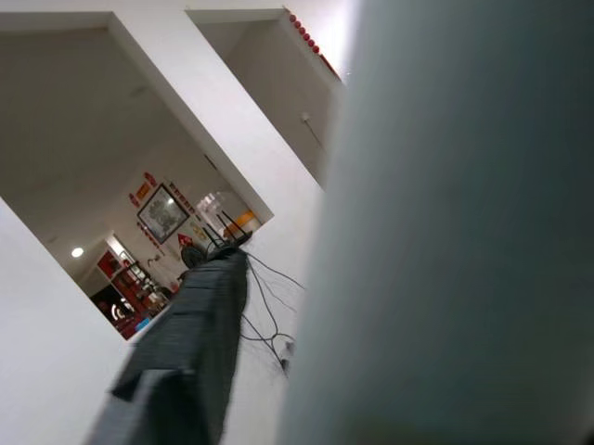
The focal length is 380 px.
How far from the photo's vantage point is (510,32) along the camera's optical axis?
0.071 meters

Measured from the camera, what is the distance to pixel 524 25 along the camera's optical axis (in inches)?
2.77

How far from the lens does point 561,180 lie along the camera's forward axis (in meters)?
0.069

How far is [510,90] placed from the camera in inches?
2.83

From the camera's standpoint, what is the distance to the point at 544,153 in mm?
70

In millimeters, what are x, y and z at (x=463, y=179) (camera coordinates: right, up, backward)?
(34, 8, -76)

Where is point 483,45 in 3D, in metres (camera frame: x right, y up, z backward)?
(0.037, 0.034, -0.074)

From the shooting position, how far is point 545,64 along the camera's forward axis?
0.226 feet

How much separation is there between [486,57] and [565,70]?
0.045 feet

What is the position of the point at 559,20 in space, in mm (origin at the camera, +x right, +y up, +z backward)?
(47, 35, -68)

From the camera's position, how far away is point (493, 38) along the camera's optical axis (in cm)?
7.3

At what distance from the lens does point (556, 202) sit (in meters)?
0.070

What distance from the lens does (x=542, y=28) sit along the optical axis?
69mm
